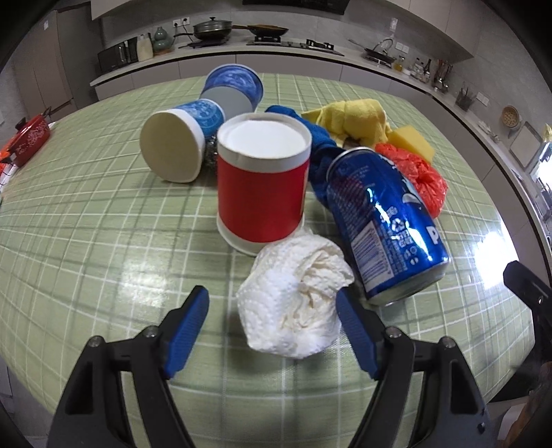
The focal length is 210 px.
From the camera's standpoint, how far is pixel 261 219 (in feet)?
0.395

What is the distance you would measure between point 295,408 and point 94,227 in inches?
9.09

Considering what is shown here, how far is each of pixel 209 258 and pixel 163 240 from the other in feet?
0.142

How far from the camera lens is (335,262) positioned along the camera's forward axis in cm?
11.6

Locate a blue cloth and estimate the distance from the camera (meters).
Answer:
[317, 138], 0.169 meters

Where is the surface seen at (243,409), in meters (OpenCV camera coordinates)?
(-0.016, 0.108, 0.097)

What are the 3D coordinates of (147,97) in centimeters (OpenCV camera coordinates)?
(-26.6, -30.1, 33.1)

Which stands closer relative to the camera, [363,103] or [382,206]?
[382,206]

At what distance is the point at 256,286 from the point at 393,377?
0.073 metres

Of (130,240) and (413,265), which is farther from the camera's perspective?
(130,240)

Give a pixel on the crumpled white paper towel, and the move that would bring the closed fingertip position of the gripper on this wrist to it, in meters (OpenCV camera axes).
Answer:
(293, 300), offset (0.012, -0.002, -0.028)

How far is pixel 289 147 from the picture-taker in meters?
0.099

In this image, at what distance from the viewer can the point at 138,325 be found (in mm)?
118

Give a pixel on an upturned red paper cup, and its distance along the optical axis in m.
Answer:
[264,183], 0.103 m

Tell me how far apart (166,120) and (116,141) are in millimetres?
189

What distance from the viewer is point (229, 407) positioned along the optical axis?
0.097 metres

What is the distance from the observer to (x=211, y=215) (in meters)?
0.171

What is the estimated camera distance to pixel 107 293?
12.7cm

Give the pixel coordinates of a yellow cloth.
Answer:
[352,117]

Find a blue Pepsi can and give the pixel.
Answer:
(380, 224)

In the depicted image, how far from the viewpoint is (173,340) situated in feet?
0.227
